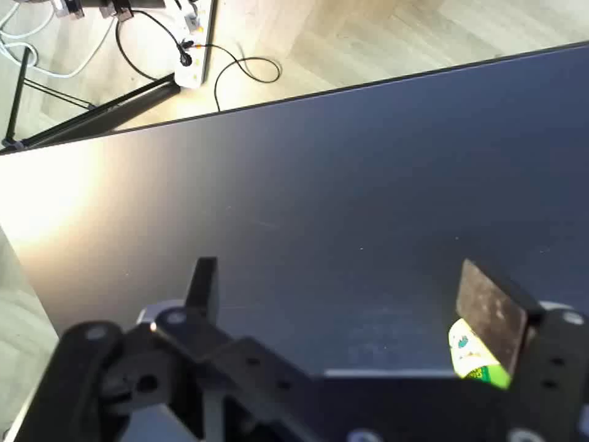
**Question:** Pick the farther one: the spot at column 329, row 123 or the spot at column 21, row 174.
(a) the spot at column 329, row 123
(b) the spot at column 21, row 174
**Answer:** b

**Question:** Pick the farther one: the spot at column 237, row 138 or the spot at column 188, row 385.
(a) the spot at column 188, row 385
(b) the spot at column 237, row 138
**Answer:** b

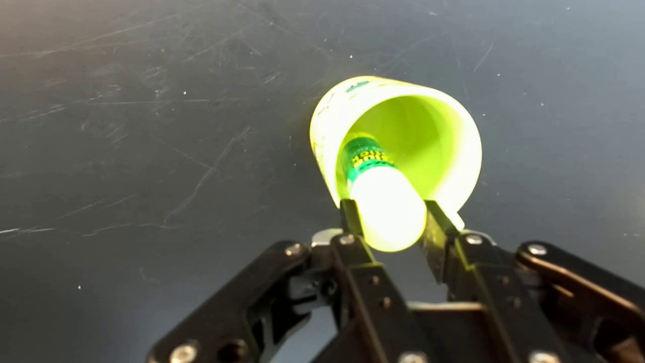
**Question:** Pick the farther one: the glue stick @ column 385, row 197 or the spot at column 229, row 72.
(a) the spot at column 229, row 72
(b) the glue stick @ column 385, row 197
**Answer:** a

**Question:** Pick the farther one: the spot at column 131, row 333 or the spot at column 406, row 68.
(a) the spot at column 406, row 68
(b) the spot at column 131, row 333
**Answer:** b

